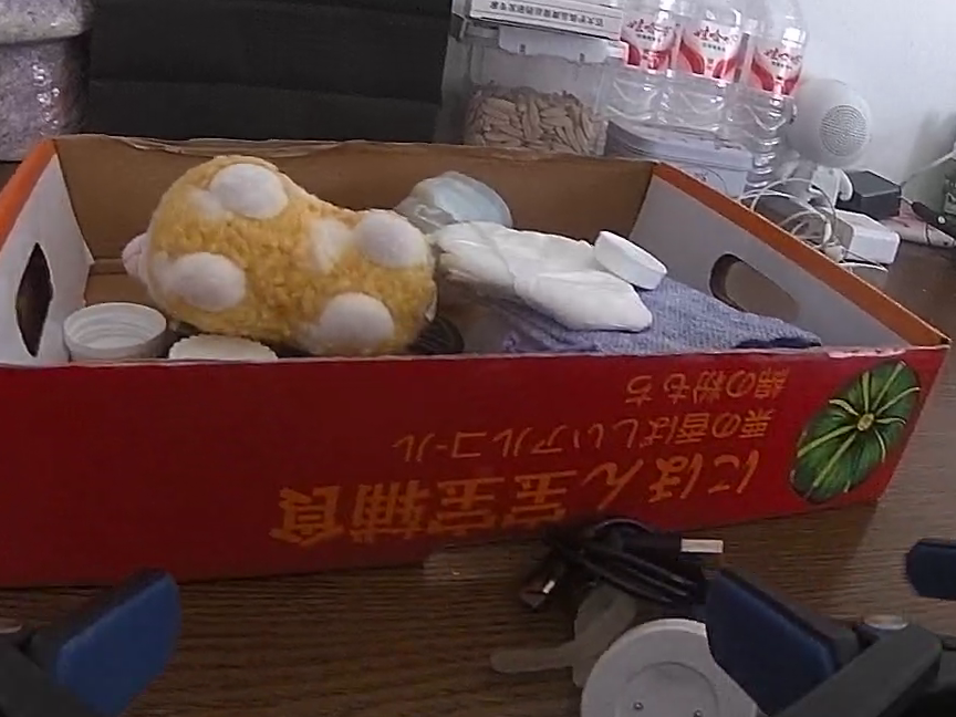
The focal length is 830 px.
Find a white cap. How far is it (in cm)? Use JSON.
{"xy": [633, 259], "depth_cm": 30.8}
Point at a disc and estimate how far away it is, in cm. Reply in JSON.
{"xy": [655, 702], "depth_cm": 17.2}
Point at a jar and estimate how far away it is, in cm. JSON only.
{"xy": [533, 99], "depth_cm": 56.6}
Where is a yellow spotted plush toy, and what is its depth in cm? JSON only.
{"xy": [284, 265], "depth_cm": 26.2}
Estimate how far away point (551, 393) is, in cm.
21.3
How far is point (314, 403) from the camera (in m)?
0.19
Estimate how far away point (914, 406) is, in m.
0.27
